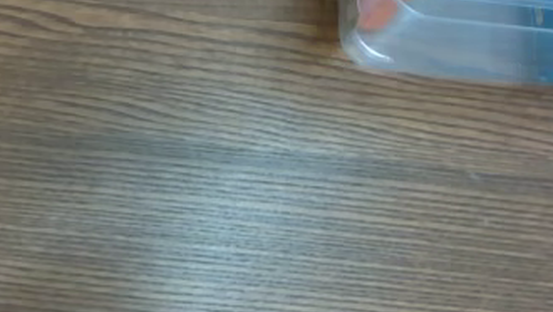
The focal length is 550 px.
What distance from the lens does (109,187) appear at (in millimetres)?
255

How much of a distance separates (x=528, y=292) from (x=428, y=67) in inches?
4.92

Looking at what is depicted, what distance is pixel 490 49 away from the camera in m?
0.275

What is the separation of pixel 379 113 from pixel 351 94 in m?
0.018

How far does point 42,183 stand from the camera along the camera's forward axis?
0.247 meters

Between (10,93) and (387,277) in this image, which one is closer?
(10,93)

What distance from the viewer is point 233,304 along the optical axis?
0.258 metres

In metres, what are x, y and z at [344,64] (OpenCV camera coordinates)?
(0.035, -0.050, 0.305)

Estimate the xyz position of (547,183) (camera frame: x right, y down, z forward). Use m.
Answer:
(0.142, 0.015, 0.319)

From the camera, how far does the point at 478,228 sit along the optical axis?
0.989 feet

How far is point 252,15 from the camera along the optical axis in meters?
0.298

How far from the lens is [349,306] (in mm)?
273

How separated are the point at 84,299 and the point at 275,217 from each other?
100mm

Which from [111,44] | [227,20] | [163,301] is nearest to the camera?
[163,301]

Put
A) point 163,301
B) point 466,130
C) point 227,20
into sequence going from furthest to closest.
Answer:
point 466,130, point 227,20, point 163,301

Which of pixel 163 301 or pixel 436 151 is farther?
pixel 436 151

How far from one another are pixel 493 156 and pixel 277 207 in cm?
12.4

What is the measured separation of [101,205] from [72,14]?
103mm

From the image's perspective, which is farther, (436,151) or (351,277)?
(436,151)

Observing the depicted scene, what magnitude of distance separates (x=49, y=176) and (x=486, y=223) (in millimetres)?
224

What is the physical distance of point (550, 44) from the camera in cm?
27.4

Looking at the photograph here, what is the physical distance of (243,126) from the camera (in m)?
0.281

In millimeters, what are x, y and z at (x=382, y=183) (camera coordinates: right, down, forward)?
(53, 14, 294)
